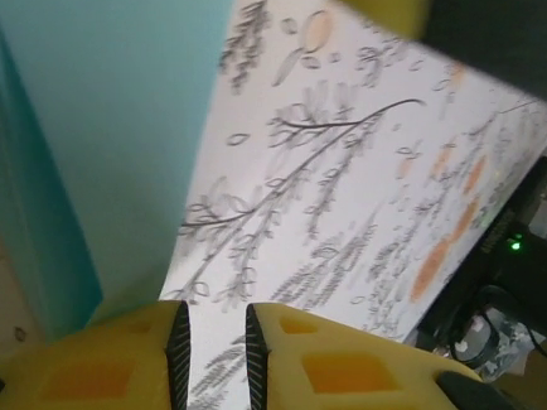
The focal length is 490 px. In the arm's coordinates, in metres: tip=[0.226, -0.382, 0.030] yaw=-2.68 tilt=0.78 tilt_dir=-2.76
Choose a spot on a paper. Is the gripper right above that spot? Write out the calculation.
Paper: pixel (93, 67)
Where the gripper would land: (174, 287)
Gap right in the image ~ -0.012 m
Gap up in the image ~ 0.052 m
Image right, in the arm's axes = (cos(yaw), sin(yaw)) = (cos(-2.68), sin(-2.68)) = (-0.895, -0.445)
Image up, in the arm's axes = (-sin(yaw), cos(yaw)) = (0.445, -0.895)
Move = gap right * image right + gap up * image up = -0.012 * (-0.895, -0.445) + 0.052 * (0.445, -0.895) = (0.034, -0.041) m
Goal = tip + move = (0.226, -0.382) + (0.034, -0.041) = (0.260, -0.423) m
Length of the move = sqrt(0.034**2 + (-0.041)**2) = 0.053 m
Lined up (within 0.02 m)? 0.053 >= 0.02, so no
